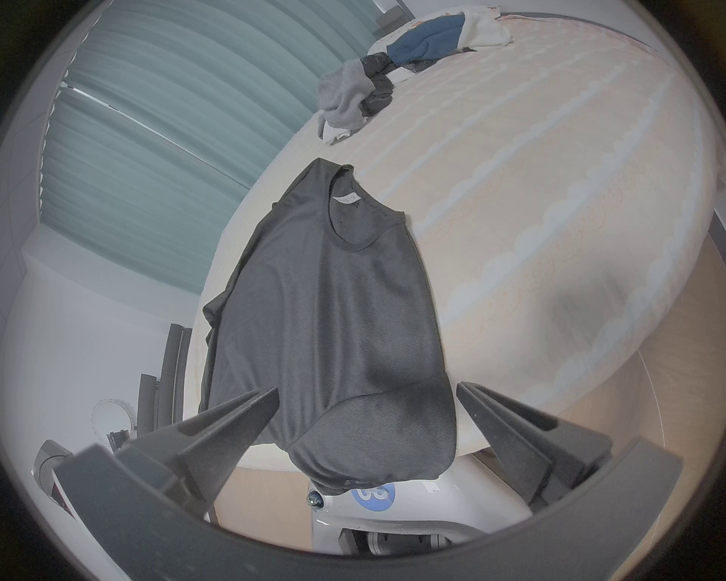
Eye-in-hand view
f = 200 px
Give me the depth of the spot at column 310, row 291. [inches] The camera is 8.7 in from the spot at column 310, row 291.
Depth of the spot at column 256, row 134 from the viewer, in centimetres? The camera is 107.9 cm from the spot at column 256, row 134.
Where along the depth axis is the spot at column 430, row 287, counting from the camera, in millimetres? Its depth is about 139 mm.
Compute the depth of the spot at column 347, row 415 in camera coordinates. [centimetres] Depth: 13.4 cm.
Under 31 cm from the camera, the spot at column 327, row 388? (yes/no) yes
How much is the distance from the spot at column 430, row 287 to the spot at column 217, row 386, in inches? Looks like 17.8 in.
